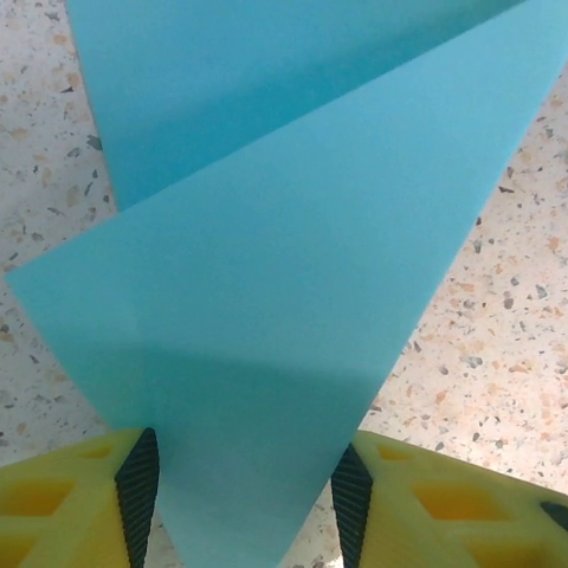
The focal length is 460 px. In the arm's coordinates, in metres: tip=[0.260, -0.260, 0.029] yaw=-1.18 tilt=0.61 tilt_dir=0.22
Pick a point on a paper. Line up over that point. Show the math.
Paper: at (236, 316)
Going straight down, the gripper lands at: (239, 441)
Gap right in the image ≈ -0.002 m
Gap up in the image ≈ 0.028 m
Image right, in the arm's axes = (cos(yaw), sin(yaw)) = (cos(-1.18), sin(-1.18)) = (0.381, -0.925)
Image up, in the arm's axes = (-sin(yaw), cos(yaw)) = (0.925, 0.381)
Move = gap right · image right + gap up · image up = -0.002 · (0.381, -0.925) + 0.028 · (0.925, 0.381) = (0.025, 0.013) m
Goal = tip + move = (0.260, -0.260) + (0.025, 0.013) = (0.285, -0.247) m
Length of the move = √(0.025² + 0.013²) = 0.028 m
Lined up before the move (within 0.02 m)? 0.028 ≥ 0.02, so no
